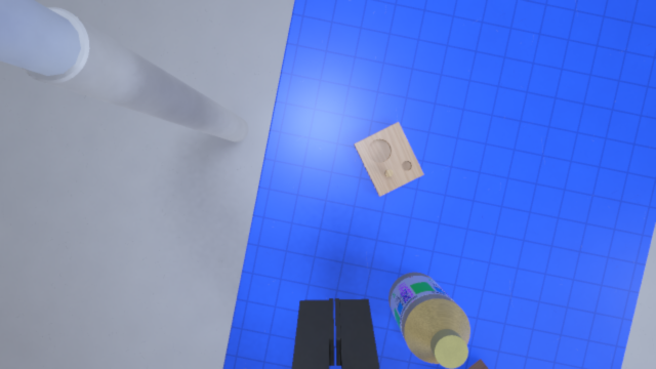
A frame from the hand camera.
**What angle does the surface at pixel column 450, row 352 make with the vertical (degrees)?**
Approx. 90°.

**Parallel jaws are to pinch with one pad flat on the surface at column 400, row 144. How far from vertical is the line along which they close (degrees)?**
Approx. 0°.

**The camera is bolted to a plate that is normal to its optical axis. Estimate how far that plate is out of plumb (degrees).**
Approx. 88°.

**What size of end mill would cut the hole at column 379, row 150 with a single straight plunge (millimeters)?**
Approx. 29 mm.

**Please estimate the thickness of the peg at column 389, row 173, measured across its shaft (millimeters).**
Approx. 9 mm.

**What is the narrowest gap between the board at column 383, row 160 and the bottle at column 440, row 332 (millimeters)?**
Approx. 104 mm.

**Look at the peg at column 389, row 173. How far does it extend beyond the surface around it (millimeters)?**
Approx. 9 mm.

